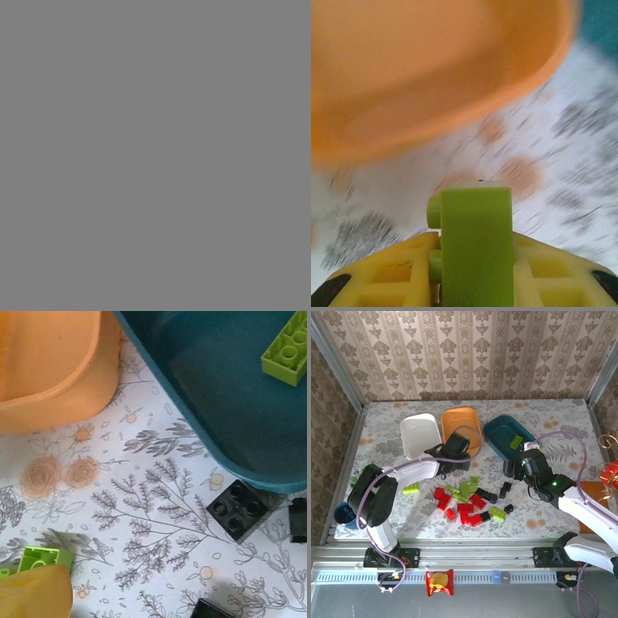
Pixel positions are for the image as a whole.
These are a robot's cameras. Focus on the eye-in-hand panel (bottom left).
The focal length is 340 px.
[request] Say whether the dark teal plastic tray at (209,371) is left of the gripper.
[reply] No.
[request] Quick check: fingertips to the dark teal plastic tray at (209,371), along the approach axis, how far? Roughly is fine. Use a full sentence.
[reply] To be level with the dark teal plastic tray at (209,371), the gripper must still advance 24 centimetres.
